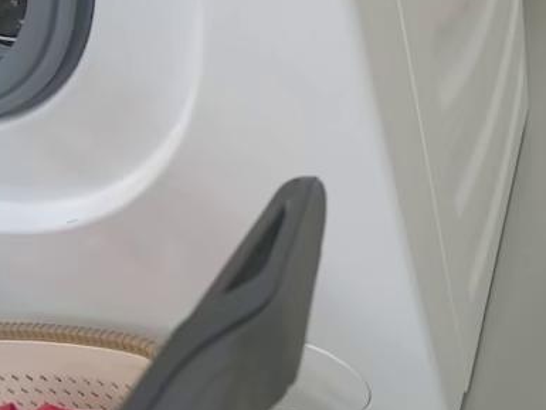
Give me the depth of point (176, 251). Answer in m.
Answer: approx. 0.449 m
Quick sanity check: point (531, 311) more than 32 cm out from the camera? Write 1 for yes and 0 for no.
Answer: 1
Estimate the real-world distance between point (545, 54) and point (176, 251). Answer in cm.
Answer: approx. 58.7 cm
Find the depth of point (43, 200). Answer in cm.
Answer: approx. 48.9 cm
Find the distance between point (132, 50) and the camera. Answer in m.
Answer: approx. 0.368 m
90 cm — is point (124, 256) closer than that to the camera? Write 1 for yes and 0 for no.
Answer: 1
